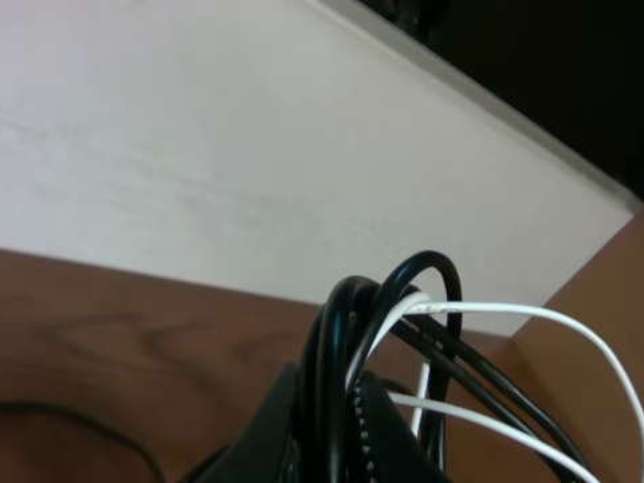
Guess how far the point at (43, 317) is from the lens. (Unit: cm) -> 41.7
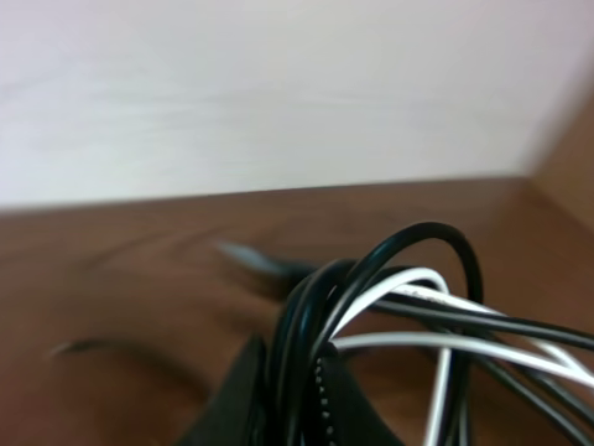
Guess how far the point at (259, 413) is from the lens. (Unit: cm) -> 7.6
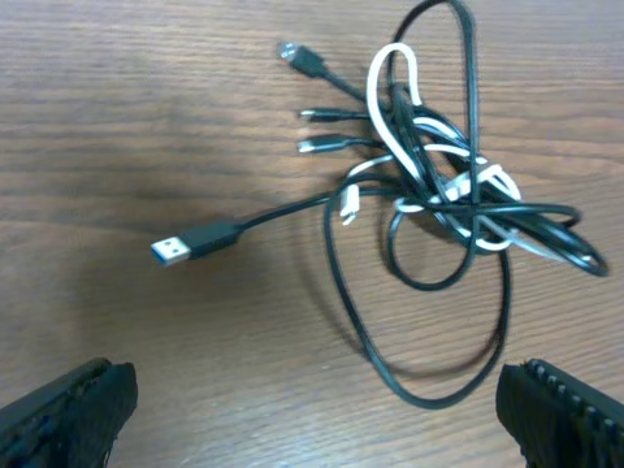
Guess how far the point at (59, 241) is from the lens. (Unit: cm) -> 20.3
